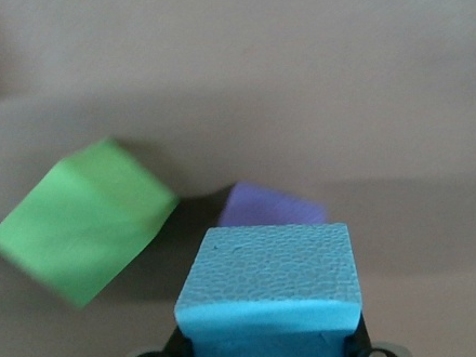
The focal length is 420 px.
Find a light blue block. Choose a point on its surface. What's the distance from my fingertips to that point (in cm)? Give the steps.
Where the fingertips would meet: at (274, 319), depth ≈ 16.4 cm
Light blue block: at (269, 303), depth ≈ 12.7 cm
Forward = object depth − fingertip depth = 12.7 − 16.4 = -3.7 cm
Right of the fingertips ≈ 0.1 cm
Down from the fingertips ≈ -1.8 cm
Total distance = √(forward² + right² + down²) = √((-3.7)² + 0.1² + (-1.8)²) = 4.1 cm
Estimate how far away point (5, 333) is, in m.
0.302
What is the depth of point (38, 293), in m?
0.292
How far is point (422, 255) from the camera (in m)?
0.288
